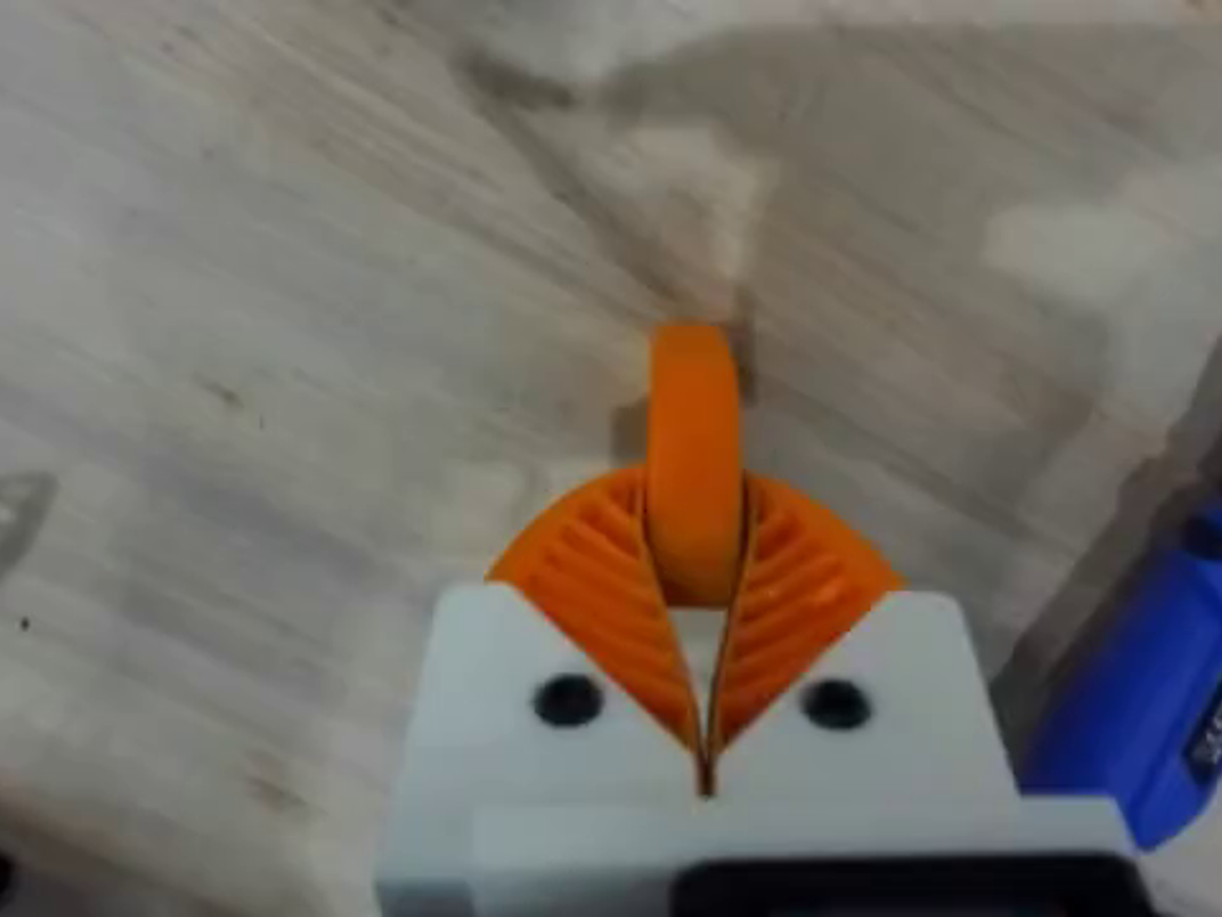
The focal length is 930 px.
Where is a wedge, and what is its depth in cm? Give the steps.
Location: (696, 459)
Endpoints: (645, 464), (742, 464)
Apparent size = 742 - 645 = 97 px
Actual size ~ 1.9 cm
Distance from the camera = focal length * actual size / apparent size = 930 * 1.9 / 97 = 18.2 cm
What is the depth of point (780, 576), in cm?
17.1
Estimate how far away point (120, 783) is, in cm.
30.9
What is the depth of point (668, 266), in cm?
24.9
